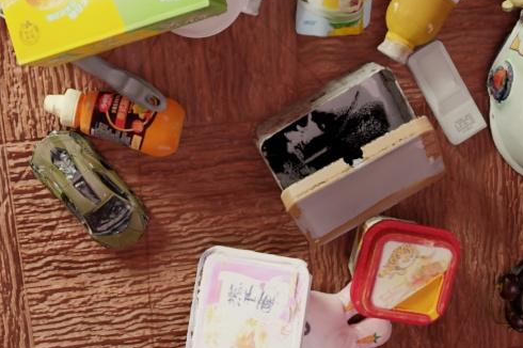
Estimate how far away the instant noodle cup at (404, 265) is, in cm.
114.6
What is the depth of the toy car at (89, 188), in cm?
109.3
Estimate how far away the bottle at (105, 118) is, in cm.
107.2
